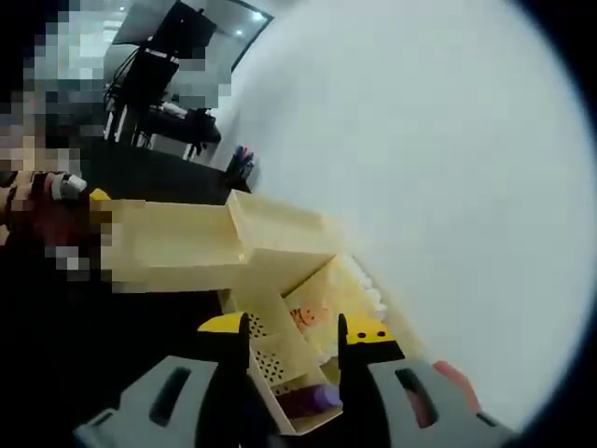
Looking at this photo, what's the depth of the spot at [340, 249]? 36.2cm
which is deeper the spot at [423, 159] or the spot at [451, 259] The spot at [423, 159]
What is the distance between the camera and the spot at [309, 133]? 54.1cm
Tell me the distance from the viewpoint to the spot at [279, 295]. 28.8cm
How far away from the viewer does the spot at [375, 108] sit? 38.0cm
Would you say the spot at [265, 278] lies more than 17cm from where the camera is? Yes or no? Yes
